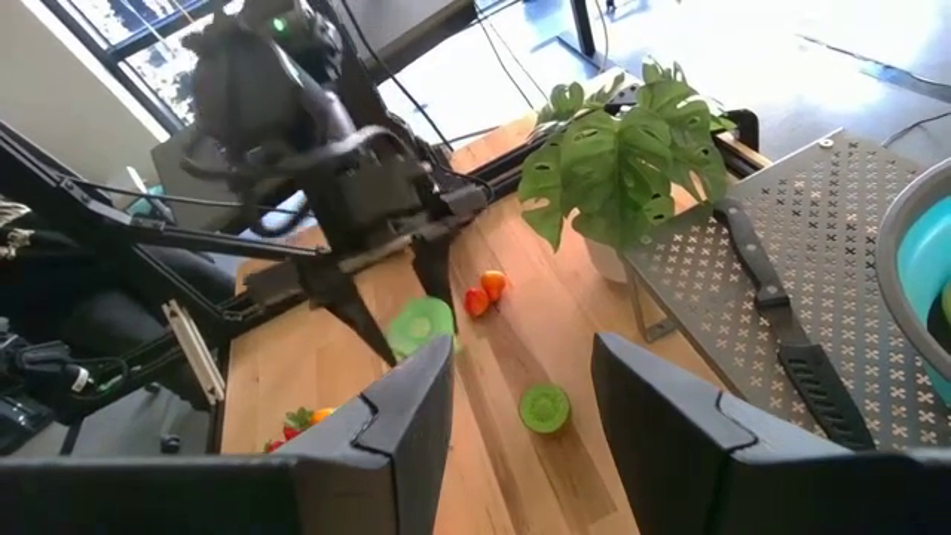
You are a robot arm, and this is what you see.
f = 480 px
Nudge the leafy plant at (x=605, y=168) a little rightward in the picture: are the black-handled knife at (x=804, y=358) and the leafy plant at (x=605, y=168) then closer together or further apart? closer together
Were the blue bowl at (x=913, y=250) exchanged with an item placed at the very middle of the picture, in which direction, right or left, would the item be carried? right
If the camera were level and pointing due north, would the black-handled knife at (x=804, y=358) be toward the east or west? east
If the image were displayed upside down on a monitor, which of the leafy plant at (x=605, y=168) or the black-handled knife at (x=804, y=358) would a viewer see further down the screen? the leafy plant
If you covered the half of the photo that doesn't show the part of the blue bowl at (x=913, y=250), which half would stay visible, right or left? right
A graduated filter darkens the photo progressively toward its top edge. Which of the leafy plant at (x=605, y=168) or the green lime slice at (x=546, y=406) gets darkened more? the leafy plant
